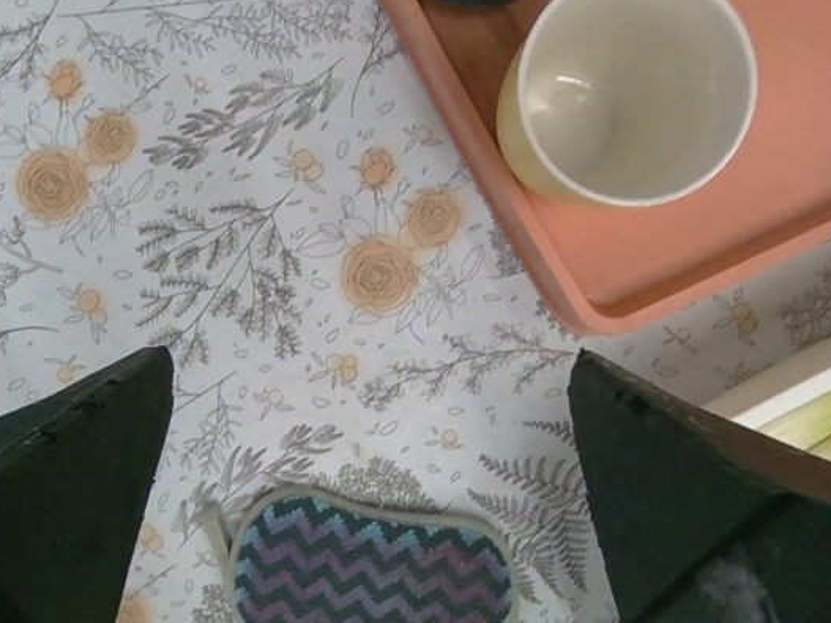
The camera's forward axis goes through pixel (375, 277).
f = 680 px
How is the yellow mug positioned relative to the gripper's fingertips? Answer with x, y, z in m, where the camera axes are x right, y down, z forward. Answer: 0.115, -0.104, 0.143
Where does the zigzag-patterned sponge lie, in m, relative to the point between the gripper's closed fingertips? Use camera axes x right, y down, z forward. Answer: -0.003, 0.135, 0.196
